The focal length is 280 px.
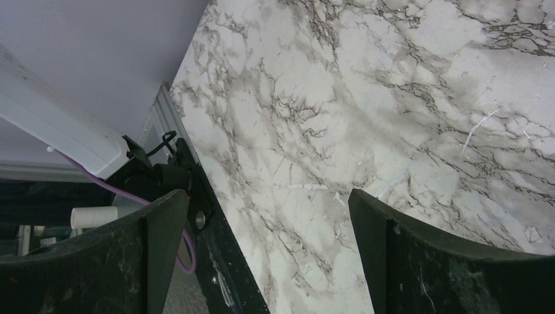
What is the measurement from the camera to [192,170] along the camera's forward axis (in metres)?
0.525

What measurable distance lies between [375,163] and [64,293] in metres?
0.262

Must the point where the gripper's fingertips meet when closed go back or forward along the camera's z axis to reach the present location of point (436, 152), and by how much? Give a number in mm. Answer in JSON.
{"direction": "forward", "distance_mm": 92}

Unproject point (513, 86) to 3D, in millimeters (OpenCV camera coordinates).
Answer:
(174, -54, 209)

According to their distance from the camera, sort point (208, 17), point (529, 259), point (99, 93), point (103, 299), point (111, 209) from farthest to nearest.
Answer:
point (111, 209)
point (99, 93)
point (208, 17)
point (103, 299)
point (529, 259)

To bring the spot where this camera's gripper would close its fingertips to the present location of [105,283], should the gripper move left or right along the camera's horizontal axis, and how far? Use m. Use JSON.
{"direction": "left", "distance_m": 0.041}

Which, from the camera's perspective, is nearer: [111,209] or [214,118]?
[214,118]

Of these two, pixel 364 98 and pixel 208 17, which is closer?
pixel 364 98

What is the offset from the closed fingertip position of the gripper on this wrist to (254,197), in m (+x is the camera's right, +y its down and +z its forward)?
(-0.028, 0.037, 0.255)

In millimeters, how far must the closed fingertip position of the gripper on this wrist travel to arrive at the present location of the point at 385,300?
73

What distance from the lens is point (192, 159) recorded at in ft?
1.779

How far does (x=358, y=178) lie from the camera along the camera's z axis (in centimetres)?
29.2

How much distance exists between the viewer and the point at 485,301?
57 millimetres

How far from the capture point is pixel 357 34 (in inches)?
12.22

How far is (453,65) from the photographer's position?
0.783 feet

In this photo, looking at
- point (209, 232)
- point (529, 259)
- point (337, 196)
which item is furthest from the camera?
point (209, 232)

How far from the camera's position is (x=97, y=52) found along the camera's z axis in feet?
1.888

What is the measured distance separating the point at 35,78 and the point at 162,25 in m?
0.329

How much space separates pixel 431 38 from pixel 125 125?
702 mm

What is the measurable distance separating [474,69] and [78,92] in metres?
0.712

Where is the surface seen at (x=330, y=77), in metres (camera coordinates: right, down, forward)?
(0.060, -0.095, 0.330)

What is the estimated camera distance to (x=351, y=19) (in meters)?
0.318

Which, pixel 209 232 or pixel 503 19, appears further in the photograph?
pixel 209 232

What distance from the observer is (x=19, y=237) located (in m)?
1.863

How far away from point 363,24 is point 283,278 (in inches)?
12.20

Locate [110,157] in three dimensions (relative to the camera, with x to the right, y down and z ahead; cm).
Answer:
(-24.3, -0.2, 40.4)

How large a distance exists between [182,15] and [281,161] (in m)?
0.438
